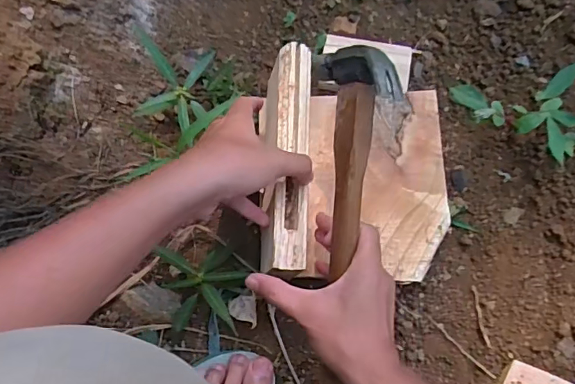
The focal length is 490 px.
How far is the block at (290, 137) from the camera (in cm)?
47.1
